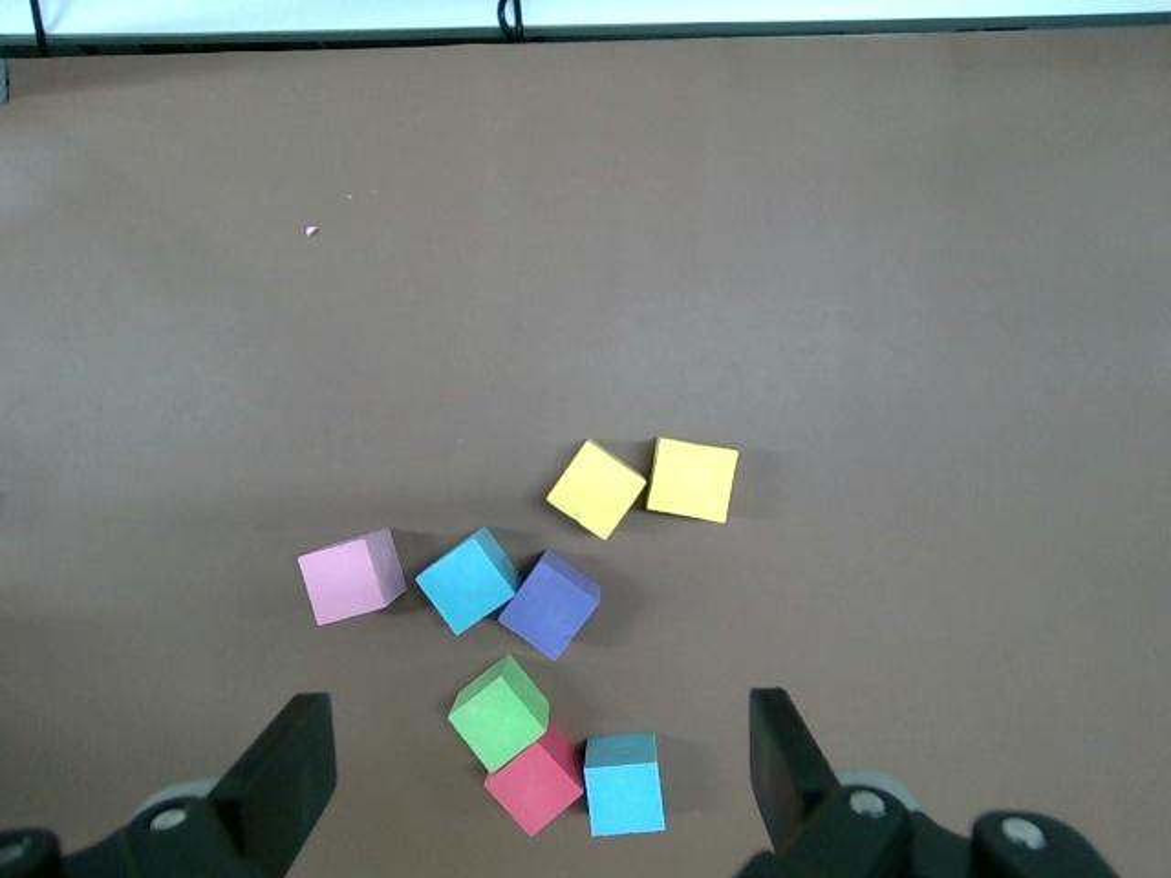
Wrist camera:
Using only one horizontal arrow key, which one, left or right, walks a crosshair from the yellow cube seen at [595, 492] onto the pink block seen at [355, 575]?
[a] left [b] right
a

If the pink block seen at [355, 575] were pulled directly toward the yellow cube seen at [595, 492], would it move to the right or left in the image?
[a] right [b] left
a

